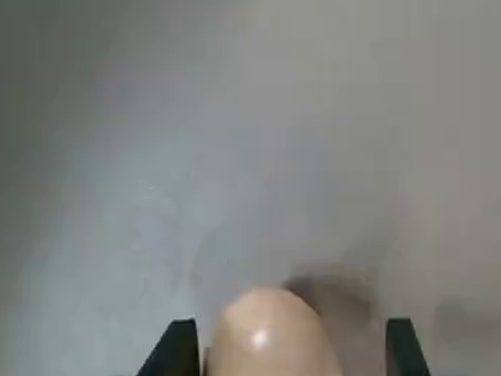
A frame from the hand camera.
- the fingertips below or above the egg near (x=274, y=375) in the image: Above.
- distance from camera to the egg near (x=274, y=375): 14 cm.
